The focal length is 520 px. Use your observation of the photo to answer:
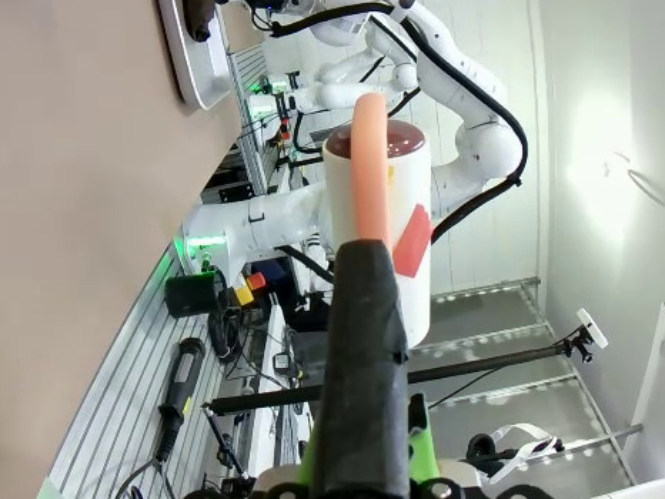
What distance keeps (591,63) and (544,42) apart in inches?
29.90

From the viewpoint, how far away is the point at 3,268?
297 millimetres

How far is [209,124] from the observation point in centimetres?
88.1

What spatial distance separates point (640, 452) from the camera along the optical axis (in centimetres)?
311.1

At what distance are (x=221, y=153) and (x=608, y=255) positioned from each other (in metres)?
3.375

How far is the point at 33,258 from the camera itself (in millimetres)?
334

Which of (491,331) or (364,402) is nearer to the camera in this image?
(364,402)

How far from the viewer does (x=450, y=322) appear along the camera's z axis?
479.0 cm

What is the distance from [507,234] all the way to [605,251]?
1.293 metres

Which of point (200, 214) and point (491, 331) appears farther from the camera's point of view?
point (491, 331)

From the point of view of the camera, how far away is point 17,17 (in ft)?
1.078

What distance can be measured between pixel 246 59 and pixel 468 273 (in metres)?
3.322

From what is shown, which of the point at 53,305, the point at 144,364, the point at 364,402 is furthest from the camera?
the point at 144,364

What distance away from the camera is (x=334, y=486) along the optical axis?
93 mm

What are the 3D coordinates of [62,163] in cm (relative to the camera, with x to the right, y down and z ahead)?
(-22.7, -7.4, 39.0)

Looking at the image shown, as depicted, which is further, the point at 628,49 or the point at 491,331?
the point at 491,331

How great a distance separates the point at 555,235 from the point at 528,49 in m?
1.661

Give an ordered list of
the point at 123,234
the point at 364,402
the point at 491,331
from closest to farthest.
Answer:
the point at 364,402, the point at 123,234, the point at 491,331

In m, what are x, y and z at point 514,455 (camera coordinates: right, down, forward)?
(0.539, 0.606, 1.379)

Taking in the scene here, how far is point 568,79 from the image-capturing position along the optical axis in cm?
355.3

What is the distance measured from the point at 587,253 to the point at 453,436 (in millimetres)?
1781

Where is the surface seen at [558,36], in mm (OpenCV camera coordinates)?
(1763, -1675, 3542)

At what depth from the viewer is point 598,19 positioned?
9.535 feet
